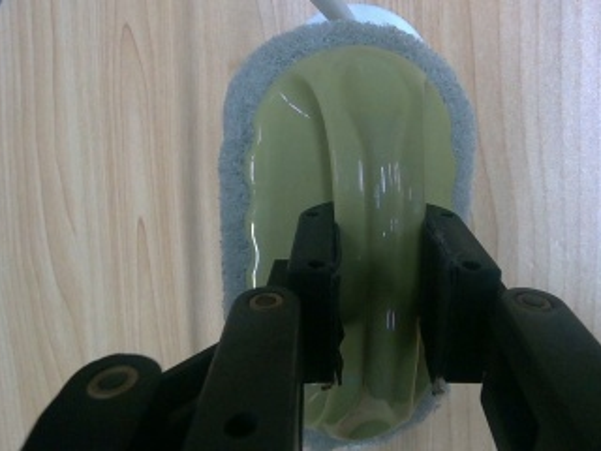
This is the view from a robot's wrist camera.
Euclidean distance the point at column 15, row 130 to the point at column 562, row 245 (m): 0.29
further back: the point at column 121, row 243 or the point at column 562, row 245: point at column 121, row 243
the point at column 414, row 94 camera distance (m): 0.10
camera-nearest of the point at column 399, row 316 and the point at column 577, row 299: point at column 399, row 316
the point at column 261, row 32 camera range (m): 0.19
